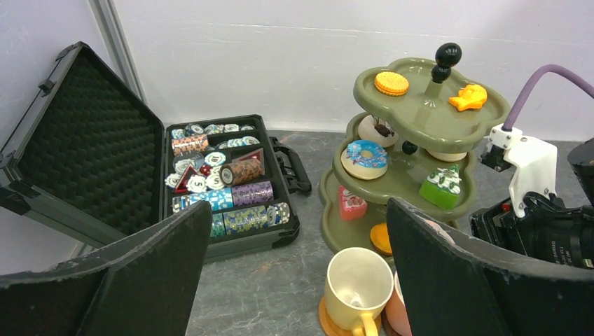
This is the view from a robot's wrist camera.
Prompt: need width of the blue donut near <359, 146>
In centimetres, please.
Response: around 6.0 centimetres

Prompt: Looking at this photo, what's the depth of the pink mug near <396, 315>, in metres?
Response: around 0.384 metres

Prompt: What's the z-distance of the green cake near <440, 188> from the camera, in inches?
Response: around 16.1 inches

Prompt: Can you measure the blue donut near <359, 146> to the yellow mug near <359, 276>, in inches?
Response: around 7.3 inches

